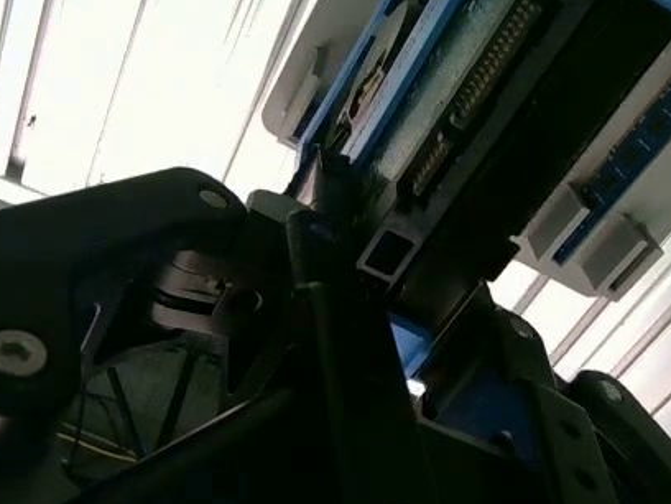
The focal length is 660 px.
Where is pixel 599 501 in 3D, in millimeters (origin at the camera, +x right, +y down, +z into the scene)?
(34, 32, 82)

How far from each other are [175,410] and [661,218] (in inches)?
48.12

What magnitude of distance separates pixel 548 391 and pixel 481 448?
18 mm

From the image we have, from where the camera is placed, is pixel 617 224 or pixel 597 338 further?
pixel 597 338

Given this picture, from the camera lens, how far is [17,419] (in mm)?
62

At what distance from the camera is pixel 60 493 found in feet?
0.22

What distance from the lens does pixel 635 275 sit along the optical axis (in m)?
0.32

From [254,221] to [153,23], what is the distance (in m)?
0.22

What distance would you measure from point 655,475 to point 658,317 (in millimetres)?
302

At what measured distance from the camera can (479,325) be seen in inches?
4.98

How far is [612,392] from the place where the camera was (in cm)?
11.8

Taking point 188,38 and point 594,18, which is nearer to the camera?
point 594,18

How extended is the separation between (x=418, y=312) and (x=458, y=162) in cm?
2.9

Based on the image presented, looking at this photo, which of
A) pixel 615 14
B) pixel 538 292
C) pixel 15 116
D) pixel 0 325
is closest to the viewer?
pixel 0 325

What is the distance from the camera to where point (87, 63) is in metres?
0.31

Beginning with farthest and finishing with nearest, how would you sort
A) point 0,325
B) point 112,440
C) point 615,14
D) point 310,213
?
point 112,440
point 310,213
point 615,14
point 0,325

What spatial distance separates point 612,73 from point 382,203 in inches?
1.71

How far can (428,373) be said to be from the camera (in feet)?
0.43

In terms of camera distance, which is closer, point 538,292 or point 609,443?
point 609,443

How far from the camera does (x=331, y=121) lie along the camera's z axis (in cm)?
19.0

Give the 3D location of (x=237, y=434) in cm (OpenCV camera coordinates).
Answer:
(-1.1, 2.1, 7.7)

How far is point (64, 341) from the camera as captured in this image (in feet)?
0.23

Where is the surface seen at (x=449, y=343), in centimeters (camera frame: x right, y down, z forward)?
(2.3, 1.8, 13.0)
